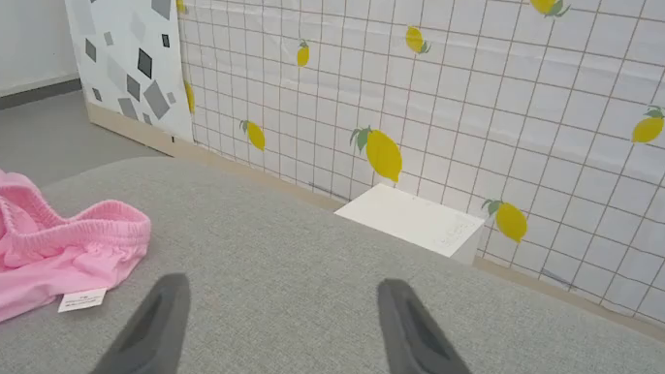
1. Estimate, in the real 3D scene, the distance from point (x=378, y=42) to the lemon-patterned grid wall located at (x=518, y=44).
22.2 centimeters
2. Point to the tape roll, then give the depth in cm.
I can't spot any tape roll.
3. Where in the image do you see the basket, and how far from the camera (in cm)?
I can't tell, because I don't see any basket.
